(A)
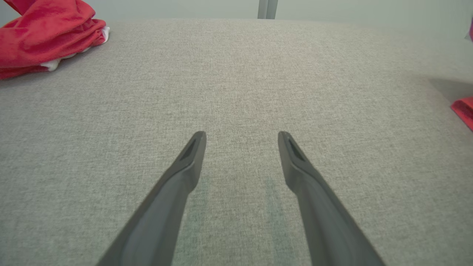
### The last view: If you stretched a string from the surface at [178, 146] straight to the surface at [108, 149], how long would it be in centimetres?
5.3cm

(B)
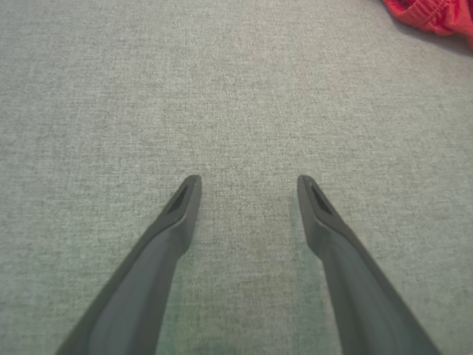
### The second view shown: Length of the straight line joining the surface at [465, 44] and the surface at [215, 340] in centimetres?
26.5cm

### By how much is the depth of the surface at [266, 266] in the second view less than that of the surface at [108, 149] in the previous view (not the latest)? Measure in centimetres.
3.9cm

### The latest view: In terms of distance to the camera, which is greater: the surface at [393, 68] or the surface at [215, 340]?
the surface at [393, 68]

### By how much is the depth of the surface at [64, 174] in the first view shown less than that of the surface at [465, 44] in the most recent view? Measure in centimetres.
5.3cm

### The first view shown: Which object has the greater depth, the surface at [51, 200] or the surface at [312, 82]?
the surface at [312, 82]

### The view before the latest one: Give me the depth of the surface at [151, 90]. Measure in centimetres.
17.7cm

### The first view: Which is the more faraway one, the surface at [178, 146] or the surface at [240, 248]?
the surface at [178, 146]

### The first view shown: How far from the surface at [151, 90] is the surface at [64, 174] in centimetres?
9.6cm

